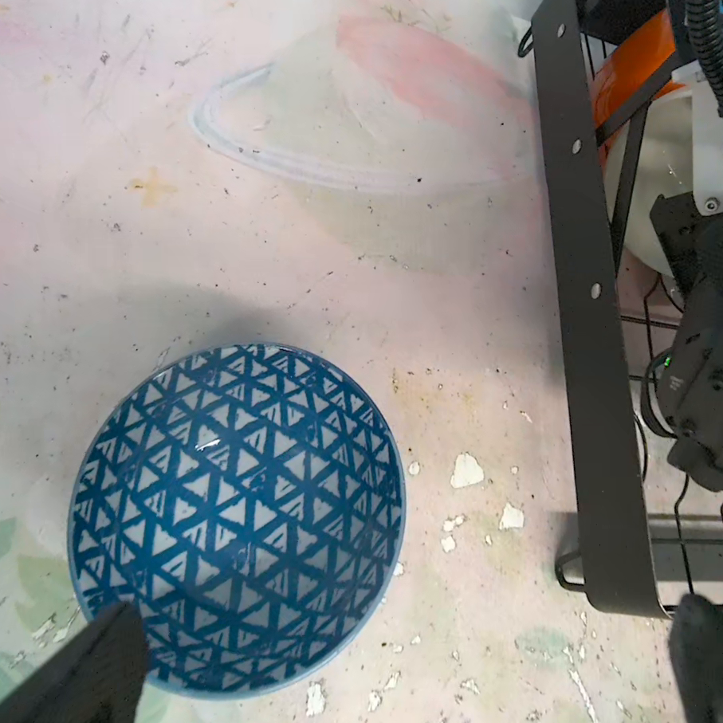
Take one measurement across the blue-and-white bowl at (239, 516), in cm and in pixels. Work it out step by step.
Physical size: about 11.6 cm
Edge pixels: (126, 398), (353, 638)
Size in the image = sqrt((353 - 126)^2 + (638 - 398)^2) = 330 px
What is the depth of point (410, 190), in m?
0.357
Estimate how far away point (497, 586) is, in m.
0.289
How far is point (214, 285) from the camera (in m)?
0.292
